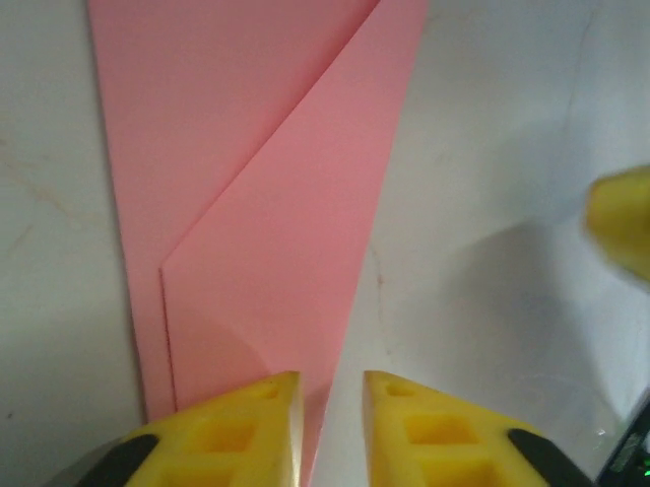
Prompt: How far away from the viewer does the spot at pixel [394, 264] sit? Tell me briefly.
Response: About 0.120 m.

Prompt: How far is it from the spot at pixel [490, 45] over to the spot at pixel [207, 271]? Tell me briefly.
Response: About 0.125 m, straight-line.

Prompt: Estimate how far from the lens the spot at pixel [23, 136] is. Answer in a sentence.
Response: The spot at pixel [23, 136] sits about 0.063 m away.

